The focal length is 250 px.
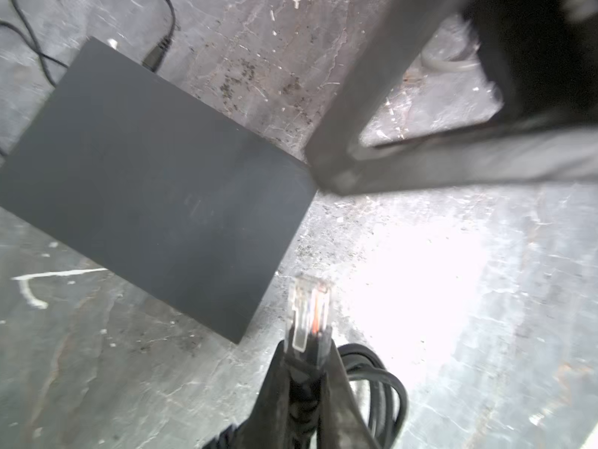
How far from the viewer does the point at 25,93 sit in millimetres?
168

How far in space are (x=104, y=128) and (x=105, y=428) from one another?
0.168 metres

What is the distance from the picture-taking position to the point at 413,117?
0.179 meters

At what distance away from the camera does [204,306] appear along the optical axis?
143 mm

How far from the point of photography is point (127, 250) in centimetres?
14.2

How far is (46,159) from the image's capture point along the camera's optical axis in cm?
14.3

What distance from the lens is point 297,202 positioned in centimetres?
14.7

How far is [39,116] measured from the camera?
0.143 metres

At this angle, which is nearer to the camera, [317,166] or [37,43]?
[317,166]

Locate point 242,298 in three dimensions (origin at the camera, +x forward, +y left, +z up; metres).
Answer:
(0.144, 0.032, -0.038)

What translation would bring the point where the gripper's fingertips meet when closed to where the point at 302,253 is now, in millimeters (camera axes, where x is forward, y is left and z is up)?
(75, -1, 29)

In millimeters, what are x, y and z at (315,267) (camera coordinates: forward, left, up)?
(171, -12, -27)

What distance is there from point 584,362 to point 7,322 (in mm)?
383

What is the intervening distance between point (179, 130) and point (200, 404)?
0.157m

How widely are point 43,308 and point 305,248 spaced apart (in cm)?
16.6

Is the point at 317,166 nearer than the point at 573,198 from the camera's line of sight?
Yes

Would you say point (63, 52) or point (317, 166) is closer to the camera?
point (317, 166)

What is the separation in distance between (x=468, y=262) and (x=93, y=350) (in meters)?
0.253

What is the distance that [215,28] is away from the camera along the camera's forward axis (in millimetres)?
176

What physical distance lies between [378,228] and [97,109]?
18.5 centimetres

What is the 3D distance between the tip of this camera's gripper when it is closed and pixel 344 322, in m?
0.080

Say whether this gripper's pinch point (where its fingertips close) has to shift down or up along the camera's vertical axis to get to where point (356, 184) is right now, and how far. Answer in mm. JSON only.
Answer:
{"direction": "up", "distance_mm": 57}

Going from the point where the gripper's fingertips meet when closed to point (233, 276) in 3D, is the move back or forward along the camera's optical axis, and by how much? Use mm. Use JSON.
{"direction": "forward", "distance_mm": 48}

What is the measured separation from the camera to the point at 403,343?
171mm

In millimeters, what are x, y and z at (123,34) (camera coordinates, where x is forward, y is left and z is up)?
(173, 122, 123)
